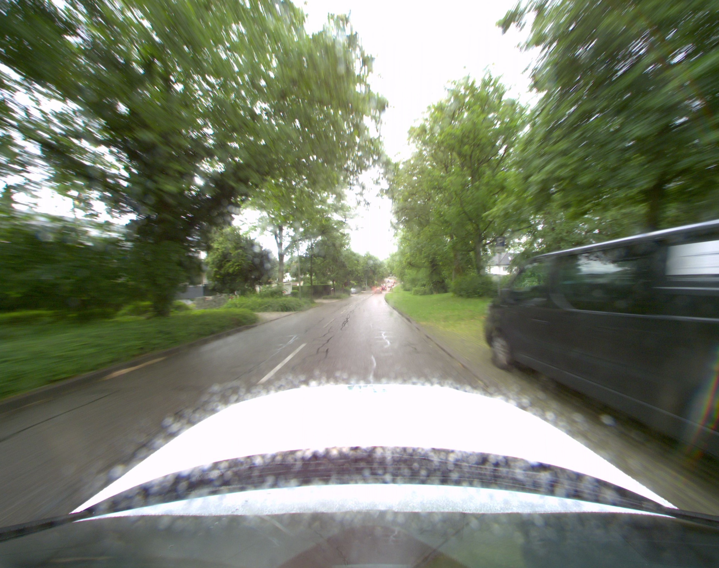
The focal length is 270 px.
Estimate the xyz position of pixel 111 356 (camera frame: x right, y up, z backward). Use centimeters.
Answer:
(-538, -155, -572)

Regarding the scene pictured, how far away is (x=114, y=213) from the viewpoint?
965 centimetres

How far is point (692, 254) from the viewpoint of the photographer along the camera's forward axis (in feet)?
6.31

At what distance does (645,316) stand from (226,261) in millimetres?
27582

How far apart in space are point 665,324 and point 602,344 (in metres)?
0.65

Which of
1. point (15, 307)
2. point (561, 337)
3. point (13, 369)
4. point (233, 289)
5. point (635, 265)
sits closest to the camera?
point (635, 265)

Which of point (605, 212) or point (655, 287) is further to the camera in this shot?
point (605, 212)

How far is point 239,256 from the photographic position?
25.4 meters

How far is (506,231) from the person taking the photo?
14009 millimetres

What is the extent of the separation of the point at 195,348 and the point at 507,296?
8.04 m

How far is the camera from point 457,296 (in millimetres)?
16897

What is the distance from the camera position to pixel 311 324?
1159 cm

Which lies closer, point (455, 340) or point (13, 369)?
point (13, 369)

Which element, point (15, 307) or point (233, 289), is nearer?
point (15, 307)

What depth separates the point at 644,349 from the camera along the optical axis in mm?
2252

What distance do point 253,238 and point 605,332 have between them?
106 ft

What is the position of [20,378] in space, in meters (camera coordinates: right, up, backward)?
(-5.46, -1.50, -4.27)

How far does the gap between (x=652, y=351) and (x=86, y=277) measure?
12.3 metres

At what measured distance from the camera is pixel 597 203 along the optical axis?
9.60 m

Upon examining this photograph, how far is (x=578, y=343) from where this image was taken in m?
2.93

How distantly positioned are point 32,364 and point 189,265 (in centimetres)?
763

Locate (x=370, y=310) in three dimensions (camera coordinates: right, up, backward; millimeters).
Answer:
(403, -1863, -18155)

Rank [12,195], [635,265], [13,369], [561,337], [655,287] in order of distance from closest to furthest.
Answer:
[655,287]
[635,265]
[561,337]
[13,369]
[12,195]
